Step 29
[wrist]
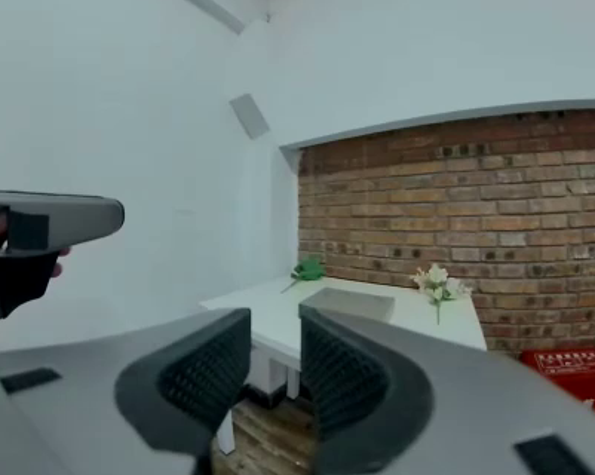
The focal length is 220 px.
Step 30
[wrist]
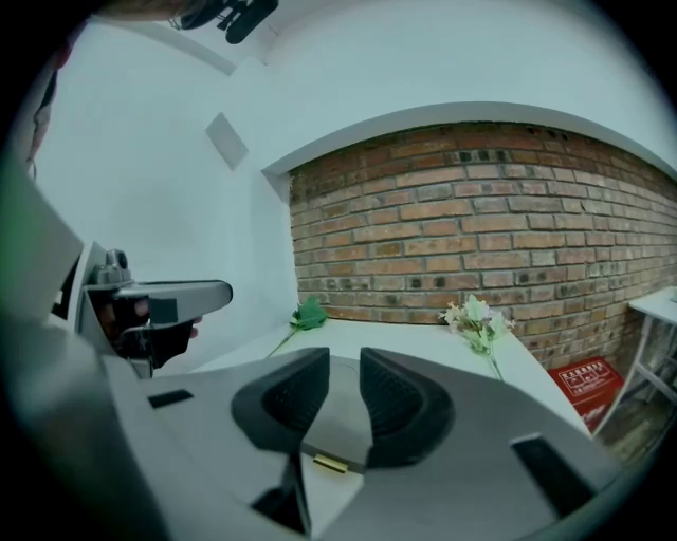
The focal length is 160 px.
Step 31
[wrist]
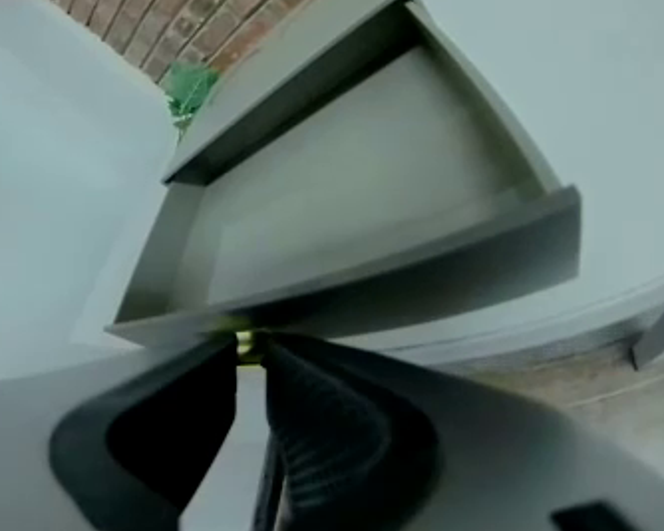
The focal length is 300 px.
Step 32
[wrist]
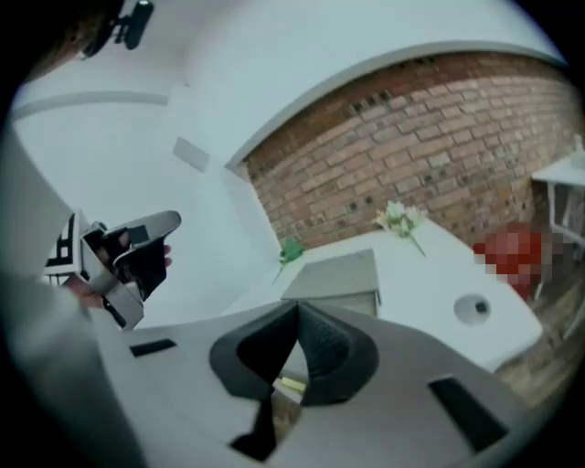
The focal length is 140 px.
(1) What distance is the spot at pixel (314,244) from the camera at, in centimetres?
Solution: Around 78.5 cm
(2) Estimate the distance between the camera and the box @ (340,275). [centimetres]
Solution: Around 32.9 cm
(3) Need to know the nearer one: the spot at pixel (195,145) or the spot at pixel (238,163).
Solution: The spot at pixel (195,145)
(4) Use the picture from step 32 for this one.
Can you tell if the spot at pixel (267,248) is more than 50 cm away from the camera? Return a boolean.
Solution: True
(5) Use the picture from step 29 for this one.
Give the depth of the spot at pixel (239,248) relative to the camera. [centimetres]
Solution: Around 109.5 cm
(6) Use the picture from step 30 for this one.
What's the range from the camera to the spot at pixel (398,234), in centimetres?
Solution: Around 51.5 cm
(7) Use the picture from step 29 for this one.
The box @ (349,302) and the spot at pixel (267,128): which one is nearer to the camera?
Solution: The box @ (349,302)
